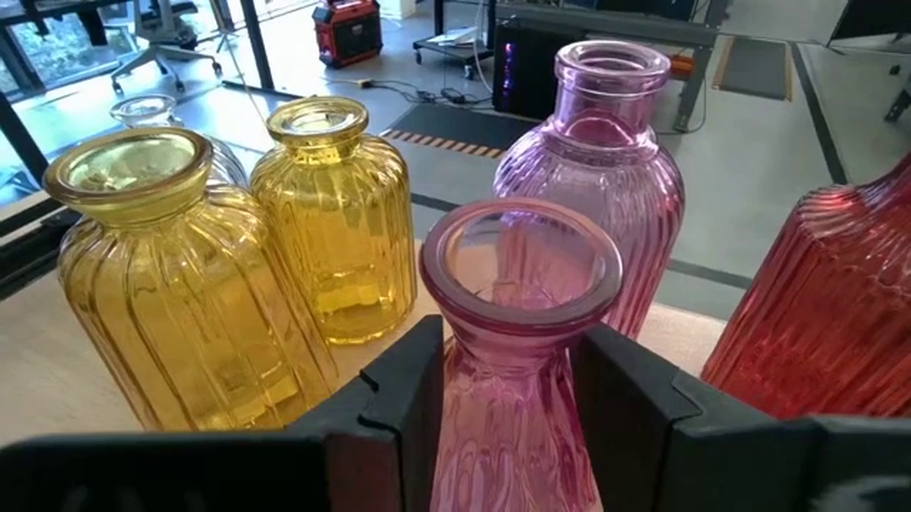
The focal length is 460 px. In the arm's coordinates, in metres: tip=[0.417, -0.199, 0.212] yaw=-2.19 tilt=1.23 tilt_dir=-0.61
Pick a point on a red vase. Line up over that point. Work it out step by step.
Red vase: at (834, 297)
Where the gripper would land: (510, 335)
Offset right in the image ≈ 0.092 m
Offset up in the image ≈ 0.019 m
Image right, in the arm's axes = (cos(yaw), sin(yaw)) = (cos(-2.19), sin(-2.19)) = (-0.580, -0.814)
Image up, in the arm's axes = (-sin(yaw), cos(yaw)) = (0.814, -0.580)
Move = offset right × image right + offset up × image up = 0.092 × (-0.580, -0.814) + 0.019 × (0.814, -0.580) = (-0.038, -0.086) m
Target = tip + move = (0.417, -0.199) + (-0.038, -0.086) = (0.379, -0.285) m
Distance to move = √((-0.038)² + (-0.086)²) = 0.094 m
Lined up before the move (within 0.02 m)? 0.094 ≥ 0.02, so no
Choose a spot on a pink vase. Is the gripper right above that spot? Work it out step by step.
Pink vase: at (515, 373)
Where the gripper would land: (510, 335)
Offset right in the image ≈ -0.001 m
Offset up in the image ≈ -0.016 m
Image right, in the arm's axes = (cos(yaw), sin(yaw)) = (cos(-2.19), sin(-2.19)) = (-0.580, -0.814)
Image up, in the arm's axes = (-sin(yaw), cos(yaw)) = (0.814, -0.580)
Move = offset right × image right + offset up × image up = -0.001 × (-0.580, -0.814) + (-0.016) × (0.814, -0.580) = (-0.012, 0.010) m
Target = tip + move = (0.417, -0.199) + (-0.012, 0.010) = (0.405, -0.189) m
Distance to move = √((-0.012)² + 0.010²) = 0.016 m
Lined up (within 0.02 m)? 0.016 < 0.02, so yes
